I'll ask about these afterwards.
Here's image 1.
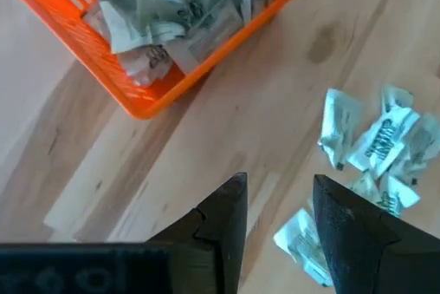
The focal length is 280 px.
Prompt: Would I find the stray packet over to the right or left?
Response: right

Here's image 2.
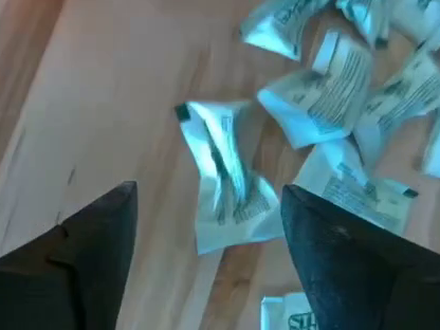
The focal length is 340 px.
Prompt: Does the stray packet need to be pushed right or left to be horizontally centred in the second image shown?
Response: left

